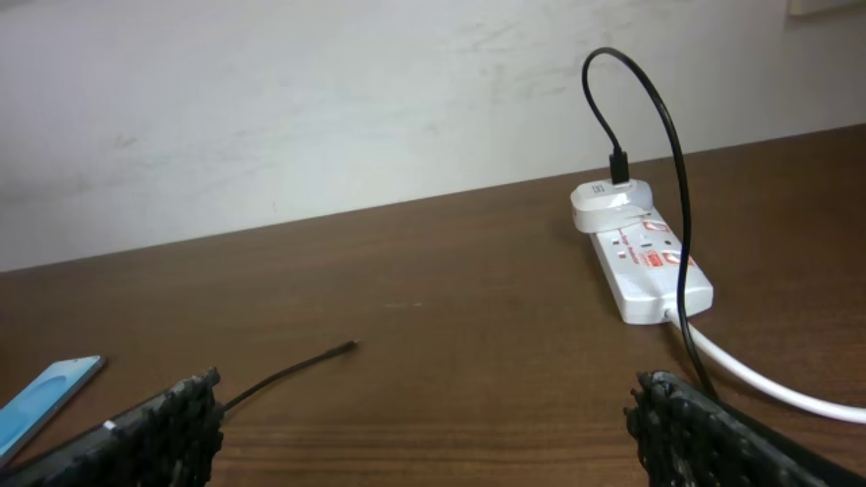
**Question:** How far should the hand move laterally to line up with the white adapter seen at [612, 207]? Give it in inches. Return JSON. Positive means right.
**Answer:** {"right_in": 6.4}

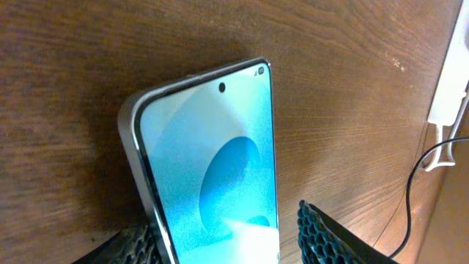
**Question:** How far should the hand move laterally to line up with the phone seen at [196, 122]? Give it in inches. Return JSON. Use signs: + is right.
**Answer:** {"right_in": -0.5}

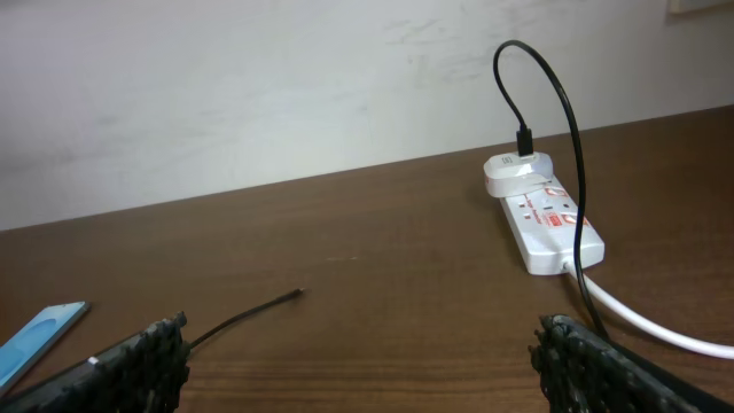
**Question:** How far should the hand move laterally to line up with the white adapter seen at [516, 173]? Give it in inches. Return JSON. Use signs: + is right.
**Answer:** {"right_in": 6.3}

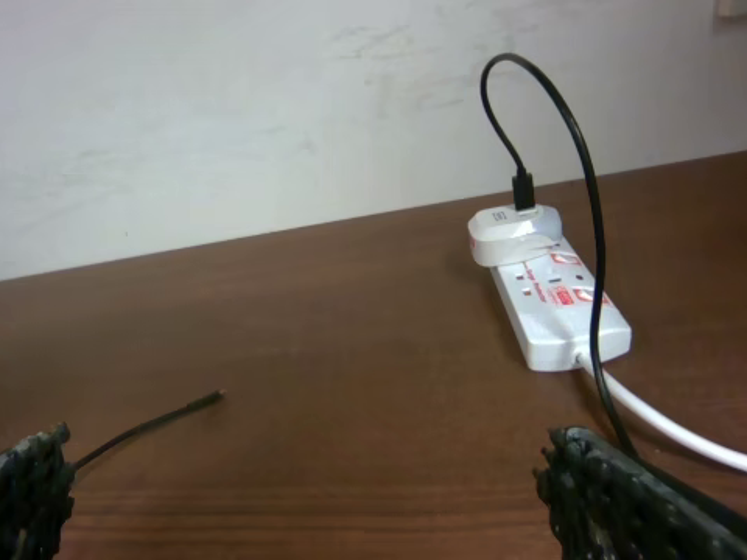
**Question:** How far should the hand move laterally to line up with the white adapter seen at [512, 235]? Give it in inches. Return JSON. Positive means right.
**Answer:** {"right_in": 6.2}

